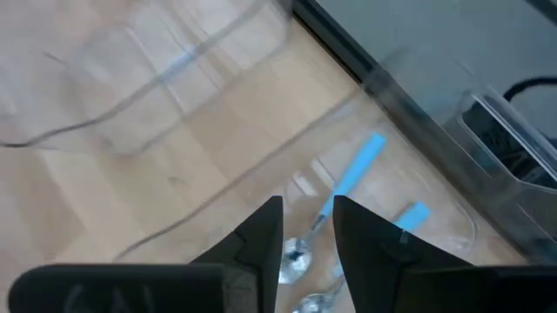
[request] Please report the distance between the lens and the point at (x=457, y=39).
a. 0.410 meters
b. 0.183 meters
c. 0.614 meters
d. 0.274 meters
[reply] d. 0.274 meters
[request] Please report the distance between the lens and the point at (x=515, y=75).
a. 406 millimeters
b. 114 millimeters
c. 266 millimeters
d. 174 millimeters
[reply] c. 266 millimeters
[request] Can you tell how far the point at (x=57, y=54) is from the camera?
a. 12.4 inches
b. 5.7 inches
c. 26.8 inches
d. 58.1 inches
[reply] a. 12.4 inches
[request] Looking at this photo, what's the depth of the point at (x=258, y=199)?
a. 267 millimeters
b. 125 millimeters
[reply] a. 267 millimeters
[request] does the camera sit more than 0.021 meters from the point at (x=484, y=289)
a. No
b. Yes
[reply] b. Yes
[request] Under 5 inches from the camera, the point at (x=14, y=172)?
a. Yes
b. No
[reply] b. No
